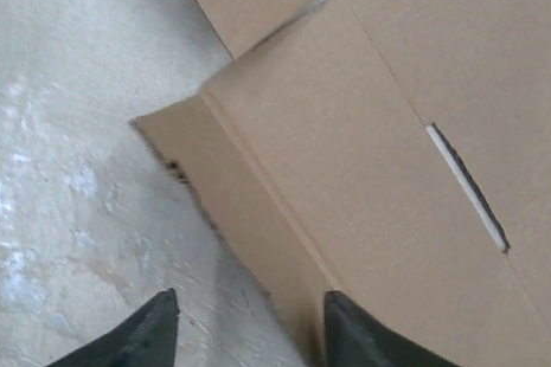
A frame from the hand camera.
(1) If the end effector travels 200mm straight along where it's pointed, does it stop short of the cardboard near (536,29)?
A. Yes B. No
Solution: B
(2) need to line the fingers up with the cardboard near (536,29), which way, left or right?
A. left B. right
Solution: B
